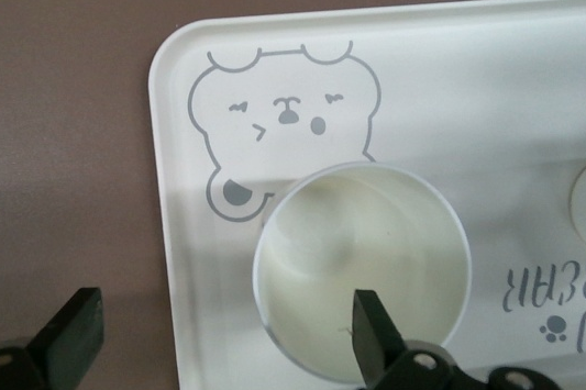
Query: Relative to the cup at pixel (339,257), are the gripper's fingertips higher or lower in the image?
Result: Lower.
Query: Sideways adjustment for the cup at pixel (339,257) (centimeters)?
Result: 5.5 cm to the right.
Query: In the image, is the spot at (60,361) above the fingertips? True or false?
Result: False.
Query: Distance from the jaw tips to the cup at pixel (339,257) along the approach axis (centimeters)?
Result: 6.3 cm.
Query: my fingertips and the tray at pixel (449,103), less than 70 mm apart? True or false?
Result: False.
